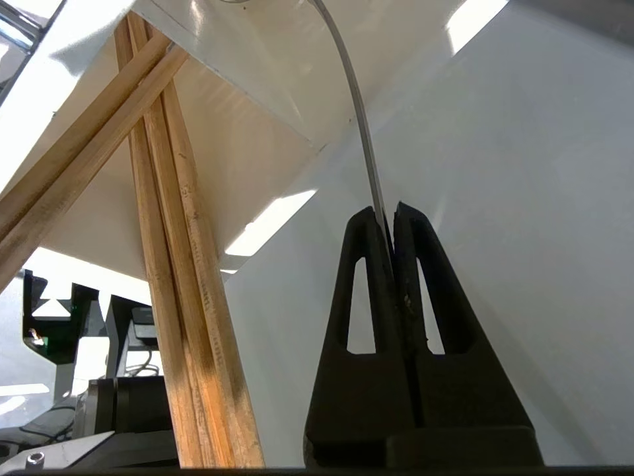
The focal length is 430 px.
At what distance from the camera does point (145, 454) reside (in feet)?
1.05

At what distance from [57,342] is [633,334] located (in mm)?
683

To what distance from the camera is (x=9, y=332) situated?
1.844 ft

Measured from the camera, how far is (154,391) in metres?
0.40

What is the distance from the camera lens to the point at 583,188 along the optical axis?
0.401 feet

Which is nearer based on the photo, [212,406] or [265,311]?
[212,406]

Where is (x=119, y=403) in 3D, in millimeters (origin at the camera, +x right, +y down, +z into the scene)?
(-168, 142, 379)

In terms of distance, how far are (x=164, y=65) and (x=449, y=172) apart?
0.12m

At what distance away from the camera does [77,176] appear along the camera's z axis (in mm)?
142

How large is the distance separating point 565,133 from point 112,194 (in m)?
0.16

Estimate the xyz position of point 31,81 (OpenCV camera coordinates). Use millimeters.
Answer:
(-65, -36, 104)

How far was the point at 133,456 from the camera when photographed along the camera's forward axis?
32.0 cm

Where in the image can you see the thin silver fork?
(360, 119)

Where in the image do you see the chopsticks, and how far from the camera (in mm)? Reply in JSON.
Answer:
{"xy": [172, 217], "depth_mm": 152}

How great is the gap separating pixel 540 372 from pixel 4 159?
0.15 m

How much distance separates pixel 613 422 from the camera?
0.340 ft

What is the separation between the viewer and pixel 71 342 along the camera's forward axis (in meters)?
0.64

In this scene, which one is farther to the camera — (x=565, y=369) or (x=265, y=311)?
(x=265, y=311)
